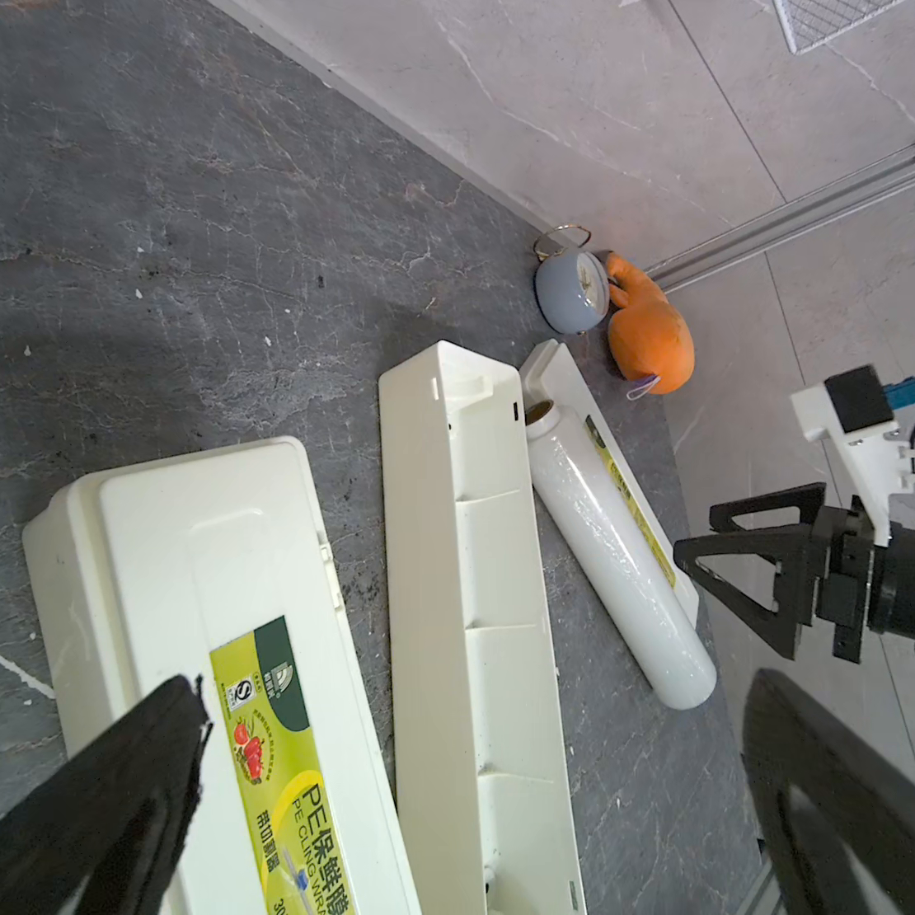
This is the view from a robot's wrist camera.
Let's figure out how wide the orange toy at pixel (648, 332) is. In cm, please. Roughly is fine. 9 cm
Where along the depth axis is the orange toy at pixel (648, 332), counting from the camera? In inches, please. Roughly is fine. 27 in
